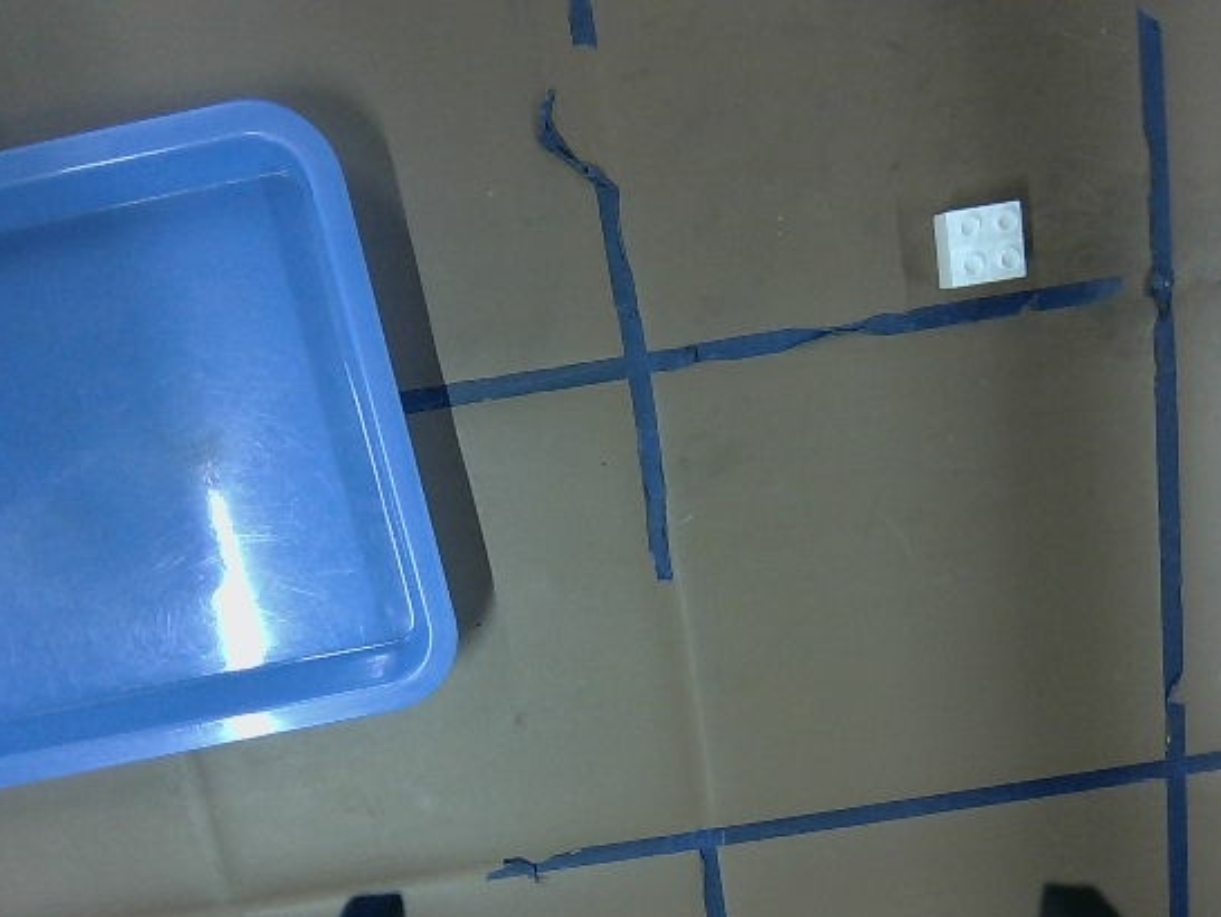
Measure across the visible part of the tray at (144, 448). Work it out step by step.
Actual size: about 26.6 cm
Edges: (72, 136), (195, 748)
Size in the image = sqrt((195 - 72)^2 + (748 - 136)^2) = 624 px
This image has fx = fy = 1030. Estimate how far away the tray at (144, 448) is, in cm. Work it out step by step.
Distance = focal length * actual size / size in the image = 1030 * 26.6 / 624 = 43.9 cm
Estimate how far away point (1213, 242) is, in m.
0.459
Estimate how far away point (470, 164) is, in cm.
44.5
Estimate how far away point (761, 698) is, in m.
0.506
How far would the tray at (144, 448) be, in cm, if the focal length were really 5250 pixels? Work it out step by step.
Distance = focal length * actual size / size in the image = 5250 * 26.6 / 624 = 223.8 cm
